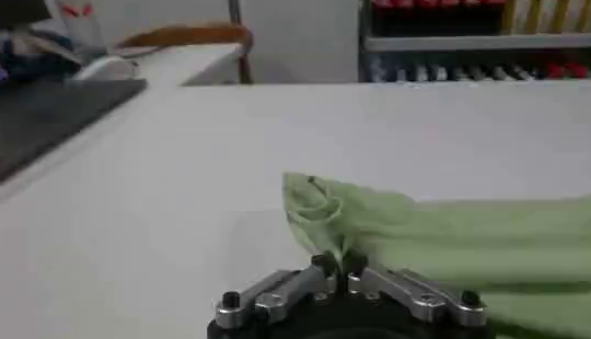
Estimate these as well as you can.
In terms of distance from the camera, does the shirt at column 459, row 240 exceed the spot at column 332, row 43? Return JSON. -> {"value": false}
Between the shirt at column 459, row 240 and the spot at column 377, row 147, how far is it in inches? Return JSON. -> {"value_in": 6.3}
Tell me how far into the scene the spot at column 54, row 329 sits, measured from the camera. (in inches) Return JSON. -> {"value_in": 8.5}
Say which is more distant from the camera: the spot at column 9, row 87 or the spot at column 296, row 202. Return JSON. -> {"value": "spot at column 9, row 87"}
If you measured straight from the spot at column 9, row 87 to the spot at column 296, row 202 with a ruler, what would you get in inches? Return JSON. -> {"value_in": 26.5}
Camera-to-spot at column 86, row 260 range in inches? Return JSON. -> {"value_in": 10.5}
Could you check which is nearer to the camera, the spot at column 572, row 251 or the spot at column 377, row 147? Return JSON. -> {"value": "spot at column 572, row 251"}
